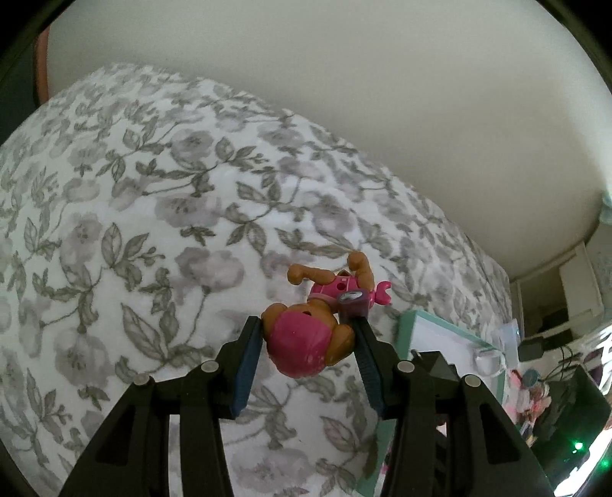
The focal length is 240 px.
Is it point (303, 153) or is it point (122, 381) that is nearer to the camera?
point (122, 381)

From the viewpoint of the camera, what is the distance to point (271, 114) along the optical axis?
1.120 feet

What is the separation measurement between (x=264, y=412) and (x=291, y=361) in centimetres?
12.1

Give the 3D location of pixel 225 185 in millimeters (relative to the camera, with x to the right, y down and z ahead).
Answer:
(-93, -91, 253)

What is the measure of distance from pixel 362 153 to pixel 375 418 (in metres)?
0.408

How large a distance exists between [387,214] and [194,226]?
270 mm

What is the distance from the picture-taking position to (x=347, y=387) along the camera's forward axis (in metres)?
0.212

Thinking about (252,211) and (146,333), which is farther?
(252,211)

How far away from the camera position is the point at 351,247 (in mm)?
282

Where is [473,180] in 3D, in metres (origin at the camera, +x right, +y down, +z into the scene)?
(0.353, -0.173, 0.377)

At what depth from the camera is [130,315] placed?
0.162 metres

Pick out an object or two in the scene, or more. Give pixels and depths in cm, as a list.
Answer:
- floral bedspread [153,214]: 20.2 cm

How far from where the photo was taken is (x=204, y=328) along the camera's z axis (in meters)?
0.187

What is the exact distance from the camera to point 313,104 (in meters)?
0.369

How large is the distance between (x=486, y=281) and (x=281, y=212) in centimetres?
45.6

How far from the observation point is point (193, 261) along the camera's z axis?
206 millimetres

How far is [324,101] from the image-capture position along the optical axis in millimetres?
361

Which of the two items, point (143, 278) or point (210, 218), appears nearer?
point (143, 278)
